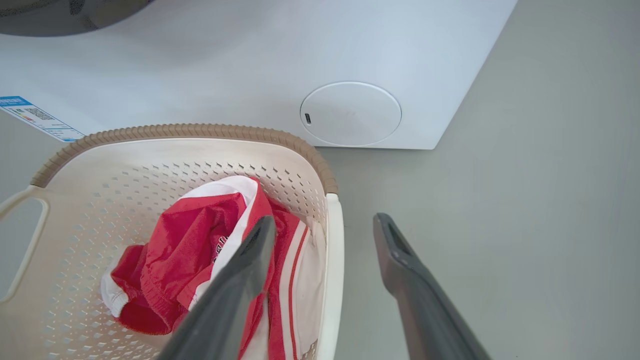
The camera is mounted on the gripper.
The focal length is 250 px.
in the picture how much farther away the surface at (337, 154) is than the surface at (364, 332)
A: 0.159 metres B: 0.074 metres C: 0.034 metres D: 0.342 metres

B

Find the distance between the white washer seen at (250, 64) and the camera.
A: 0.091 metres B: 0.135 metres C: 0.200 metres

C

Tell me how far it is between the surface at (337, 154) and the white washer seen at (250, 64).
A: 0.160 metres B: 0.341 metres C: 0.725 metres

A

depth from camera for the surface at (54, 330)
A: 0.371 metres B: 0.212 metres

B

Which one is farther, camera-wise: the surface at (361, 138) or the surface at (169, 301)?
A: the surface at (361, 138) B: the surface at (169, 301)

A

